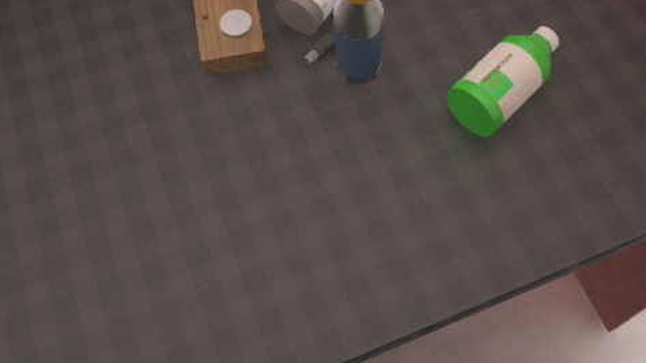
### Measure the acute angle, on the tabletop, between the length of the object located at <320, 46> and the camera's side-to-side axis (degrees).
48

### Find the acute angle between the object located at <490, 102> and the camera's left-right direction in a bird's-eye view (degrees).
45

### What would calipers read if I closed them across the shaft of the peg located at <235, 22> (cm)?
3.7

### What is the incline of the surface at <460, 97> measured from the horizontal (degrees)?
89

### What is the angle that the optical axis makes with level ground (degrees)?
66

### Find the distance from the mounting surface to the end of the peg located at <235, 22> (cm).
0.6

